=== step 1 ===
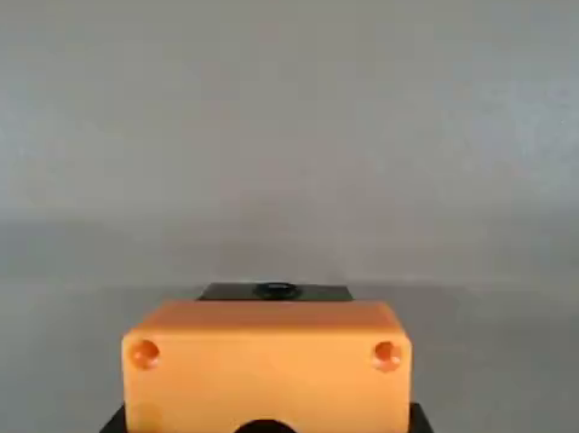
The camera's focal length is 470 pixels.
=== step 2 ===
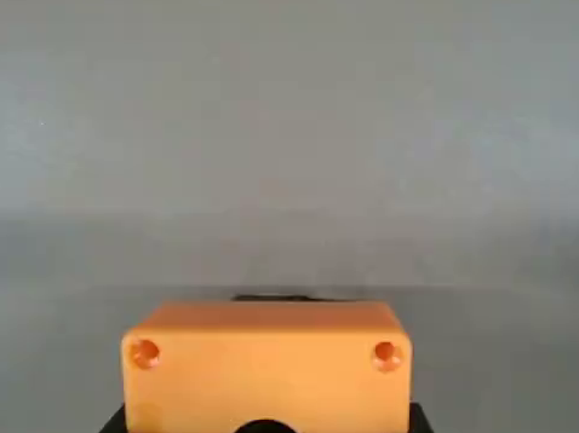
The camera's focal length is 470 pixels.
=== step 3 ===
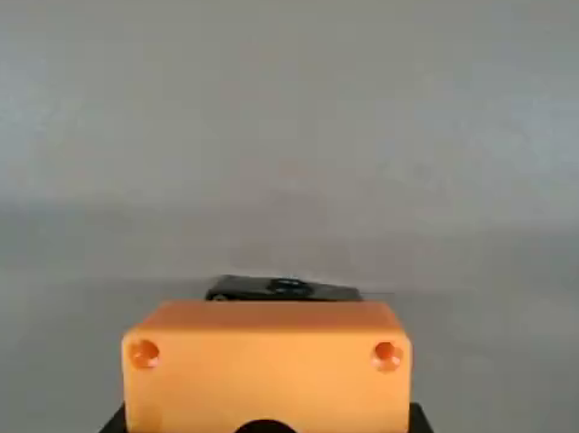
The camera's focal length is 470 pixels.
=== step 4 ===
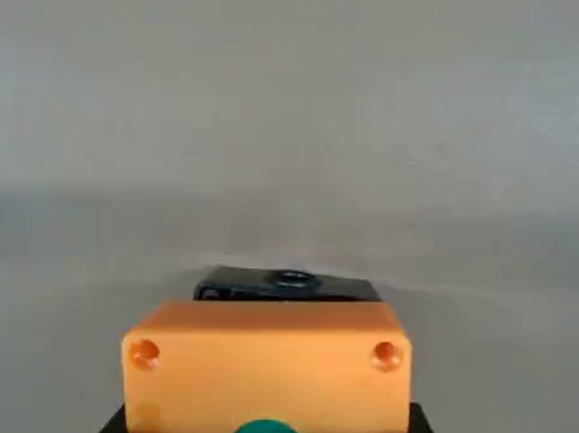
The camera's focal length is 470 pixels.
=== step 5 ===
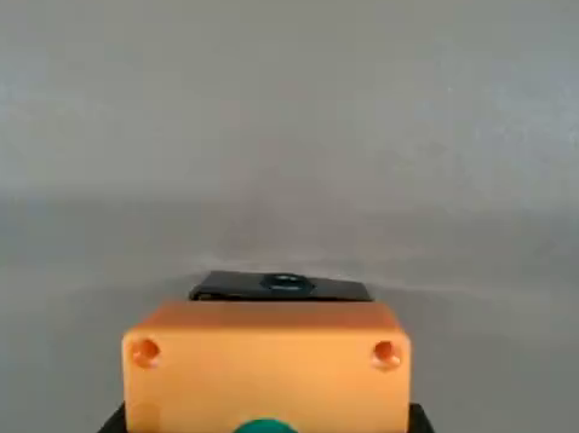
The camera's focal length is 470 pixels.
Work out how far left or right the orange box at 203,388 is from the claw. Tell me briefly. About 0.017 meters to the left.
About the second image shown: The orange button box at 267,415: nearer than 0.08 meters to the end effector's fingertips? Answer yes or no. Yes
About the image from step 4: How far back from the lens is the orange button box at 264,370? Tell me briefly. Estimated at 0.122 meters.
